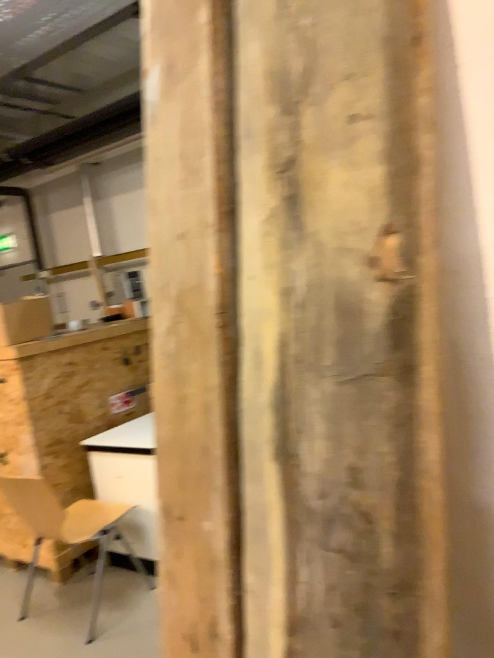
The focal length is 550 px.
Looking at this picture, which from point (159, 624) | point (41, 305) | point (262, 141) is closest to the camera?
point (262, 141)

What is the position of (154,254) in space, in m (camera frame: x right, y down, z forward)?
(-0.16, -0.11, 0.94)

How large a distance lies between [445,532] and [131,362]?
10.6ft

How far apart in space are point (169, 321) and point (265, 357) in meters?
0.24

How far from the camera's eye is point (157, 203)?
935 mm

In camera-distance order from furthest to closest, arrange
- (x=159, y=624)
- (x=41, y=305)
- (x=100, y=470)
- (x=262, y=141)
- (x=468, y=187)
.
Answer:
1. (x=41, y=305)
2. (x=100, y=470)
3. (x=159, y=624)
4. (x=262, y=141)
5. (x=468, y=187)

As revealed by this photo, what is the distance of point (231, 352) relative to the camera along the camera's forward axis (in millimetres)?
833

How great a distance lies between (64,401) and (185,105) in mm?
2785

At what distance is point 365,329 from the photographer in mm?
616

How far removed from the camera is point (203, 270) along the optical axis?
84 centimetres

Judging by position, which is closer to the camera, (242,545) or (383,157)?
(383,157)

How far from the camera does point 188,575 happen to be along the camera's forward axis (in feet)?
2.91

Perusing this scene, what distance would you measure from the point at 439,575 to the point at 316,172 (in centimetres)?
51

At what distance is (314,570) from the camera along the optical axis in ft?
2.13

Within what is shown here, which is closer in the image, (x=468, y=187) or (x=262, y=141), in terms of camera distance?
(x=468, y=187)

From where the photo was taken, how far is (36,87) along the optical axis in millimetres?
4145

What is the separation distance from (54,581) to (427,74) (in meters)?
3.19

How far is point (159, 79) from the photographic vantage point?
93 centimetres

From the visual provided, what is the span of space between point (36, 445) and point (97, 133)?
7.39 feet

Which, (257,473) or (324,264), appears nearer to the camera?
(324,264)

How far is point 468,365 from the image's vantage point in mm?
641

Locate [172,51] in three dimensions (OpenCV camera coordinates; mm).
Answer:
(-119, -440, 895)

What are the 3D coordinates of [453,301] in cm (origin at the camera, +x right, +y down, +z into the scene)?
(25, -3, 67)
